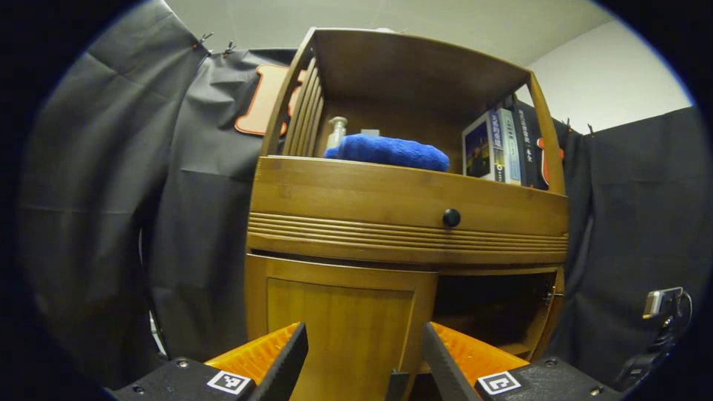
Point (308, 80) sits 51cm from the camera.
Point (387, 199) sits 30cm from the camera.
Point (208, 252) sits 55cm from the camera.
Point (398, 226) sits 30cm from the camera.
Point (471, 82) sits 53cm from the camera.
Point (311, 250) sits 30cm from the camera.
